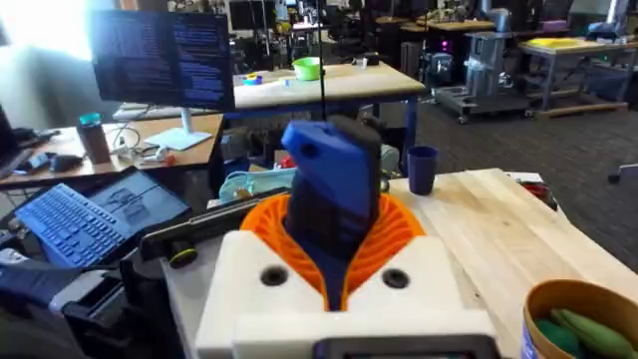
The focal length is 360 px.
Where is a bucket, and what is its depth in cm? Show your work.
Location: (306, 65)
Edge pixels: (294, 68), (319, 68)
Apparent size = 319 - 294 = 25 px
Real size ~ 15.9 cm
Depth = focal length * real size / apparent size = 360 * 15.9 / 25 = 229.0 cm
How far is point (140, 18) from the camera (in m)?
1.305
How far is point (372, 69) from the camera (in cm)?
245.4
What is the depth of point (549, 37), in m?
3.780
